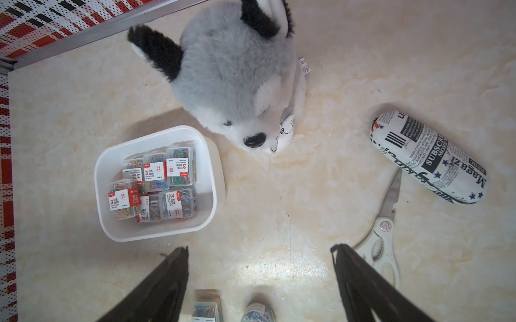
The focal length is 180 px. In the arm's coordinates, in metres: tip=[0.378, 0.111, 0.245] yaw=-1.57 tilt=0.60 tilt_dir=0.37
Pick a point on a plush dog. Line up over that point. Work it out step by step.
Plush dog: at (232, 72)
Where the gripper would land: (292, 201)
Gap right in the picture ≈ -0.026 m
Gap up in the picture ≈ 0.109 m
Picture right, in the arm's axes = (cos(yaw), sin(yaw)) = (cos(-1.57), sin(-1.57)) = (0.001, -1.000)
Picture up, in the arm's axes = (-sin(yaw), cos(yaw)) = (1.000, 0.001)
Move = gap right · picture right + gap up · picture up = -0.026 · (0.001, -1.000) + 0.109 · (1.000, 0.001) = (0.109, 0.026) m
Goal = tip + move = (0.378, 0.111) + (0.109, 0.026) = (0.487, 0.137) m
Length of the move = √(0.109² + 0.026²) = 0.112 m
Already lined up (within 0.02 m)? 0.112 ≥ 0.02, so no
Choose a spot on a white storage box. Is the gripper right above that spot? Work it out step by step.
White storage box: at (122, 230)
Where the gripper would land: (292, 201)
Gap right in the picture ≈ -0.321 m
Gap up in the picture ≈ -0.059 m
Picture right, in the arm's axes = (cos(yaw), sin(yaw)) = (cos(-1.57), sin(-1.57)) = (0.001, -1.000)
Picture up, in the arm's axes = (-sin(yaw), cos(yaw)) = (1.000, 0.001)
Move = gap right · picture right + gap up · picture up = -0.321 · (0.001, -1.000) + (-0.059) · (1.000, 0.001) = (-0.059, 0.321) m
Goal = tip + move = (0.378, 0.111) + (-0.059, 0.321) = (0.319, 0.432) m
Length of the move = √((-0.059)² + 0.321²) = 0.326 m
Lined up (within 0.02 m)? 0.326 ≥ 0.02, so no
